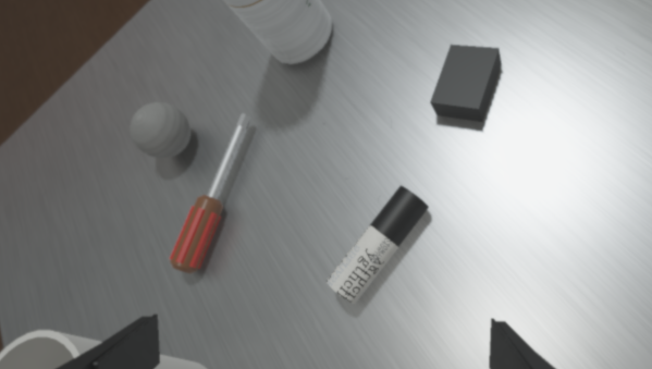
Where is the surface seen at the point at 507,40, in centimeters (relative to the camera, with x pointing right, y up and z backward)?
(11.4, 9.0, -27.9)

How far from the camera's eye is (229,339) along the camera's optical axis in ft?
0.960

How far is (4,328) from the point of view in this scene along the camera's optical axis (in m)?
0.394

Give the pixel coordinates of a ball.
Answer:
[160,130]

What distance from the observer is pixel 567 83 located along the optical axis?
0.252 meters

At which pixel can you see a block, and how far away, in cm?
[466,82], 26.3 cm

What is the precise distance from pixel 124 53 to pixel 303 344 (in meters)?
0.347

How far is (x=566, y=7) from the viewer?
10.61 inches

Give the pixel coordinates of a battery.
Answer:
(377, 244)

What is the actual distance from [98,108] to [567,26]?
404 millimetres

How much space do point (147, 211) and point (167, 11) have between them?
0.209m

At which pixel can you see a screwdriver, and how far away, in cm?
(206, 211), 31.7 cm

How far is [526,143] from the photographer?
251 mm

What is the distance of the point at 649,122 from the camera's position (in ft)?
0.739

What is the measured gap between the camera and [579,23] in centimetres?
26.2

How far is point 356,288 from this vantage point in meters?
0.249

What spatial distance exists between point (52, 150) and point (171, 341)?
10.00 inches

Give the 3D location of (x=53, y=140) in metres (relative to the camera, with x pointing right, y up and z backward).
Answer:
(-0.263, 0.042, -0.462)
